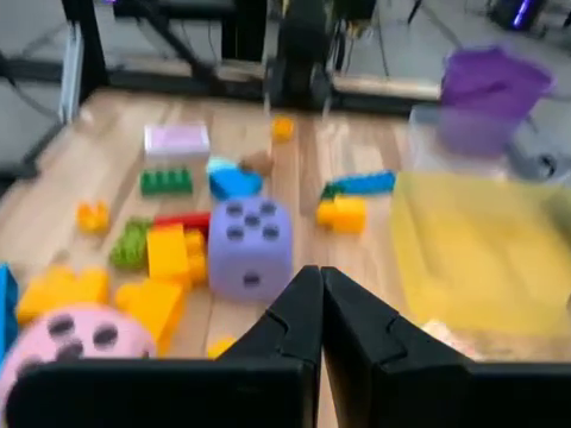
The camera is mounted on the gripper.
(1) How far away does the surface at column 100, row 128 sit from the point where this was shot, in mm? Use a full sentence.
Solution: Measured from the camera, the surface at column 100, row 128 is 594 millimetres away.
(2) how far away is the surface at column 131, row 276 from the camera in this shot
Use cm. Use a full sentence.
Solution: The distance between the lens and the surface at column 131, row 276 is 40.0 centimetres.
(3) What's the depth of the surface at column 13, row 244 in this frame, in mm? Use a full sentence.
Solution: The surface at column 13, row 244 appears at a camera distance of 413 millimetres.
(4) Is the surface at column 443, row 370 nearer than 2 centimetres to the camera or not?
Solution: No.
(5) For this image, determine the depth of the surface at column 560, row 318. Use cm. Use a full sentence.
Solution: Seen from the camera, the surface at column 560, row 318 lies at a depth of 36.7 centimetres.
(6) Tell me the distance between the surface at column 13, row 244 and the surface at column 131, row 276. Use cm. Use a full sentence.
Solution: Going straight from the surface at column 13, row 244 to the surface at column 131, row 276 covers 13.7 centimetres.
